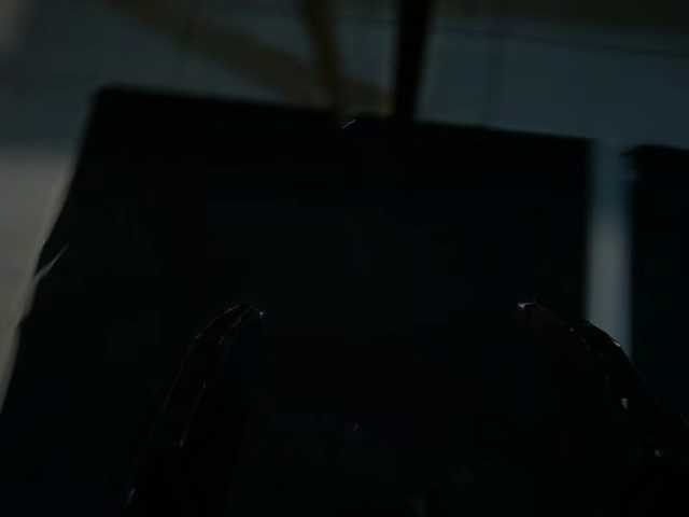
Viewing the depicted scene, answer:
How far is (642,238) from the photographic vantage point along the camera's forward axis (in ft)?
2.341

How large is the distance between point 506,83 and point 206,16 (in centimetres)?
59.9

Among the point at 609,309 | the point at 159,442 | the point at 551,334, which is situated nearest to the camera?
the point at 159,442

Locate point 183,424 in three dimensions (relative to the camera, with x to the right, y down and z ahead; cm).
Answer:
(-2.6, 2.6, 6.8)

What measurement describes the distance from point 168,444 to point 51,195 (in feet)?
2.928

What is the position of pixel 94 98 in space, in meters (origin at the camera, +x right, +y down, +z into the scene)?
(-0.487, -0.304, 0.842)

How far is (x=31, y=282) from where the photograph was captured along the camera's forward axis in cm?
74.2

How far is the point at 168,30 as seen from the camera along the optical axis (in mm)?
873

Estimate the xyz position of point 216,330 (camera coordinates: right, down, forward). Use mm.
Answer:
(-27, 15, 91)

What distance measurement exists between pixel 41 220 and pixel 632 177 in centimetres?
102.2

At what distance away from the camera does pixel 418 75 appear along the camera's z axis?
65.6 centimetres

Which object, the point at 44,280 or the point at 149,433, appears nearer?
the point at 149,433

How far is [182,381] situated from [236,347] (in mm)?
14

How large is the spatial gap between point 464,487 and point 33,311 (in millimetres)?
741

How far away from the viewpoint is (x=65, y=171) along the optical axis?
0.802 m

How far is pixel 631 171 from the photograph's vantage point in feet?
2.424

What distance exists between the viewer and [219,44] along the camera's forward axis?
33.67 inches

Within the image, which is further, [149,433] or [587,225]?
[587,225]

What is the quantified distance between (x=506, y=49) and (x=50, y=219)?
0.882 m

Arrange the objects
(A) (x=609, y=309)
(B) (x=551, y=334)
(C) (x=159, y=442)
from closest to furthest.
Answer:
(C) (x=159, y=442) → (B) (x=551, y=334) → (A) (x=609, y=309)

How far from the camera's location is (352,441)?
2.203 feet

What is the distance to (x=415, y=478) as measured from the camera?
658 millimetres
